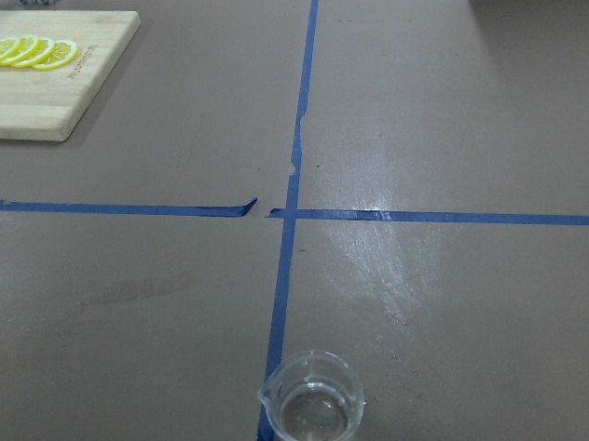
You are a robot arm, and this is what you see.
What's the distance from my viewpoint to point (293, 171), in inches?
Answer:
15.7 inches.
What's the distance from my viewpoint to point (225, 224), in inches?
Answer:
14.3 inches.
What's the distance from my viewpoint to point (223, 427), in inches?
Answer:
10.5 inches.
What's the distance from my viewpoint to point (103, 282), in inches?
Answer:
13.2 inches.
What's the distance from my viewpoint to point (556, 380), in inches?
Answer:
10.8 inches.
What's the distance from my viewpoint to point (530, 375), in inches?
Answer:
10.9 inches.
